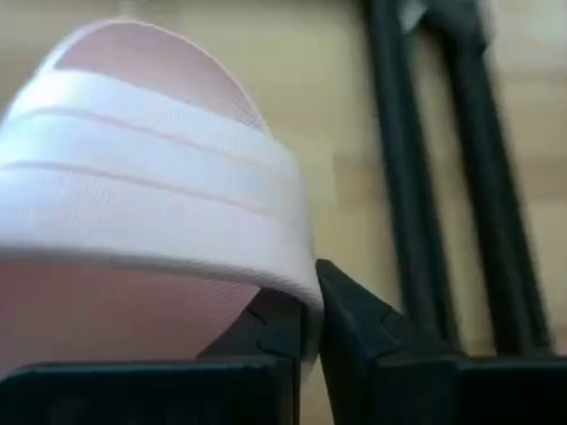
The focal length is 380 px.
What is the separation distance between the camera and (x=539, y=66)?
295 millimetres

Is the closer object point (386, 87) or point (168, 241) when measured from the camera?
point (168, 241)

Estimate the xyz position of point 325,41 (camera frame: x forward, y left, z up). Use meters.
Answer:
(0.252, -0.028, 0.112)

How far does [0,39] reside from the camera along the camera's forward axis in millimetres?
202

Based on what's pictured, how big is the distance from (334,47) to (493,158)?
0.121 m

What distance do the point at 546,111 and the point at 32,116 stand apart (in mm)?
323

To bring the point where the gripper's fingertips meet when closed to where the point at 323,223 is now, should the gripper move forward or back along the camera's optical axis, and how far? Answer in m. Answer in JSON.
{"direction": "forward", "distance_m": 0.108}

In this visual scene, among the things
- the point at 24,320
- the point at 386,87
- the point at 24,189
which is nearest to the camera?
the point at 24,189

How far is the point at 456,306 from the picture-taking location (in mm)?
222

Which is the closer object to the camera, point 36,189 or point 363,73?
point 36,189

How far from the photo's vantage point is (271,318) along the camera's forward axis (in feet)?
0.230

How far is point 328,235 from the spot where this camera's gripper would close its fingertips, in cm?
10.8

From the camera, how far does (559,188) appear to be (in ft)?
0.874

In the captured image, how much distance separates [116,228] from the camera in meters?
0.074

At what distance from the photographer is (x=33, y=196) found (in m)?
0.072

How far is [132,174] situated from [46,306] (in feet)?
0.207

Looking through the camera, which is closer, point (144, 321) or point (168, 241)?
point (168, 241)

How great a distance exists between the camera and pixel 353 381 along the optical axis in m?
0.069

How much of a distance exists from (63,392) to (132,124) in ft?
0.223

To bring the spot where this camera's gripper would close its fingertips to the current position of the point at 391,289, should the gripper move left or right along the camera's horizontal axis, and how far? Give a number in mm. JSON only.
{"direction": "right", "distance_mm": 52}

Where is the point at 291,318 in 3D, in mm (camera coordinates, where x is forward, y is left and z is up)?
(70, -1, -19)

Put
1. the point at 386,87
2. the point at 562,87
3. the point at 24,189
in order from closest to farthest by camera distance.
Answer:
the point at 24,189 → the point at 386,87 → the point at 562,87

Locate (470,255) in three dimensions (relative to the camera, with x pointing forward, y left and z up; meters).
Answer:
(0.233, -0.113, -0.026)

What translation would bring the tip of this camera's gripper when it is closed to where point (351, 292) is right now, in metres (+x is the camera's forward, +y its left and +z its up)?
(-0.026, -0.006, 0.001)

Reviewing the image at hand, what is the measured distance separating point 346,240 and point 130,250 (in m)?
0.160

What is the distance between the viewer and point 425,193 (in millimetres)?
214
